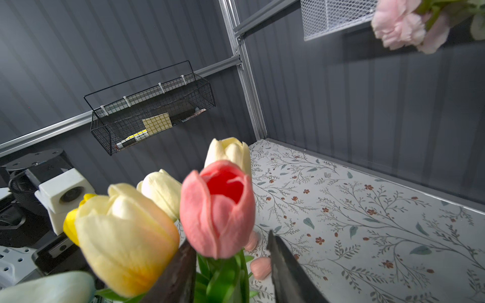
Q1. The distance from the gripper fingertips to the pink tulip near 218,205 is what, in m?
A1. 0.04 m in a straight line.

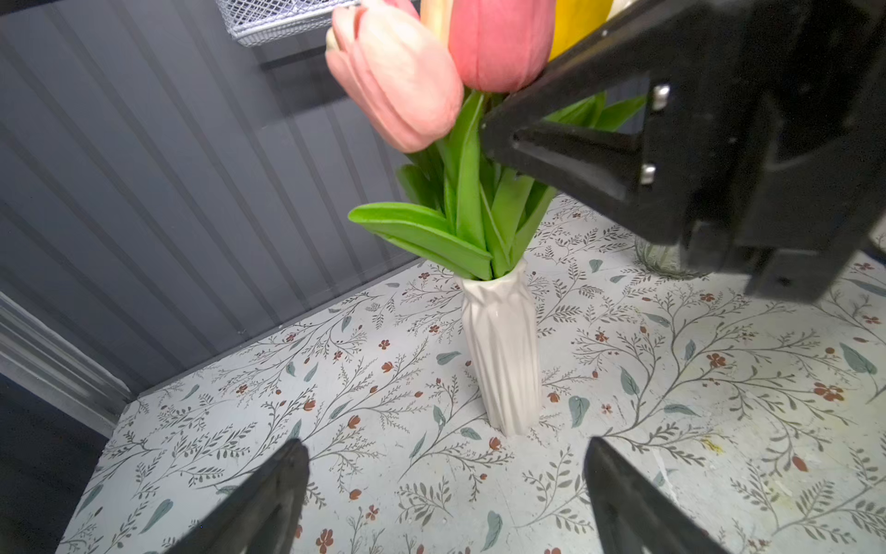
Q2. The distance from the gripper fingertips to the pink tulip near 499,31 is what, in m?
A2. 0.12 m in a straight line.

